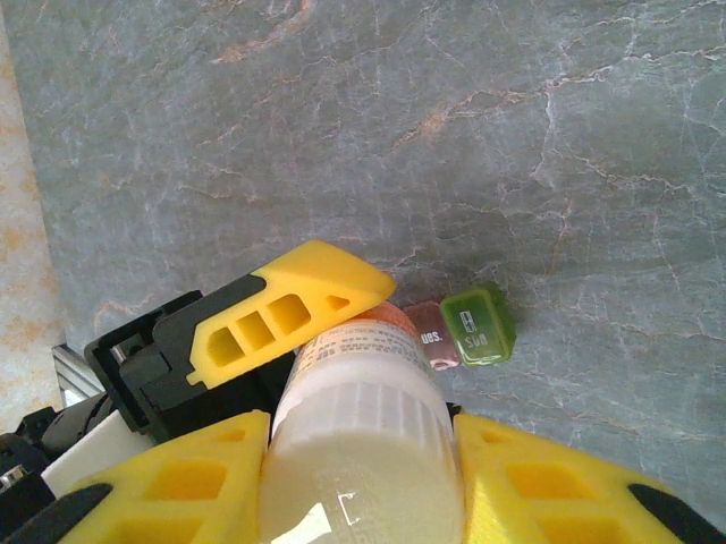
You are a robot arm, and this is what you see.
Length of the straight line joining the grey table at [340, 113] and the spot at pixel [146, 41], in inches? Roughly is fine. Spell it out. Eight inches.
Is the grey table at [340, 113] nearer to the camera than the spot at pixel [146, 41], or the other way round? The grey table at [340, 113].
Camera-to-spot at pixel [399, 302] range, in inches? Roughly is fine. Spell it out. Eleven inches.
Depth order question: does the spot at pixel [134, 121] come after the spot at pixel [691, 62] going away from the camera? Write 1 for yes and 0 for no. 1
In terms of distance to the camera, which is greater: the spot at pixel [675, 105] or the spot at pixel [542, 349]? The spot at pixel [542, 349].
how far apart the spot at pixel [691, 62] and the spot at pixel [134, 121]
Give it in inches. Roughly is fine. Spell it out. Sixteen inches.
